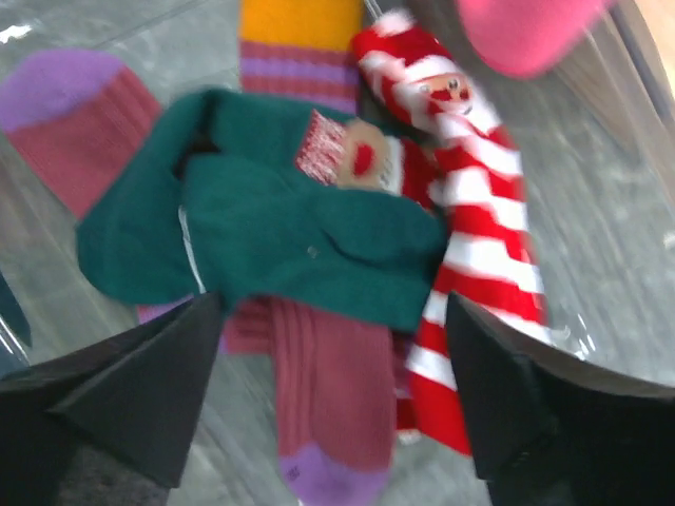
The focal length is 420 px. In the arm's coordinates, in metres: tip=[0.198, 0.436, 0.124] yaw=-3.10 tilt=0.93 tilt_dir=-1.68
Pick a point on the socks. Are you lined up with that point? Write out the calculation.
Socks: at (265, 221)
Where the gripper would land if lowered vertically: (319, 295)
Offset right in the picture ≈ -0.024 m
Offset up in the picture ≈ 0.029 m
Picture right, in the arm's axes = (cos(yaw), sin(yaw)) = (cos(-3.10), sin(-3.10)) = (-0.999, -0.042)
Picture up, in the arm's axes = (-sin(yaw), cos(yaw)) = (0.042, -0.999)
Move = offset right × picture right + offset up × picture up = -0.024 × (-0.999, -0.042) + 0.029 × (0.042, -0.999) = (0.025, -0.028) m
Target = tip + move = (0.198, 0.436) + (0.025, -0.028) = (0.223, 0.408) m
Length of the move = √(0.025² + (-0.028)²) = 0.038 m
Lined up (within 0.02 m)? 0.038 ≥ 0.02, so no
